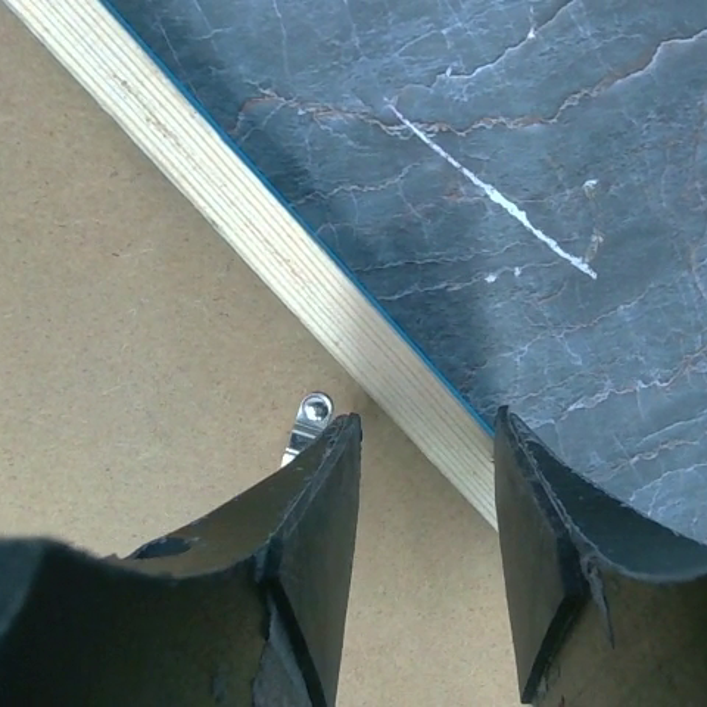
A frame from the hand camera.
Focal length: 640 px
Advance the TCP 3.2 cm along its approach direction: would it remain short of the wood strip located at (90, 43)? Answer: Yes.
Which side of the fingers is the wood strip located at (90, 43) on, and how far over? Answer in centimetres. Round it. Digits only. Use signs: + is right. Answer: -7
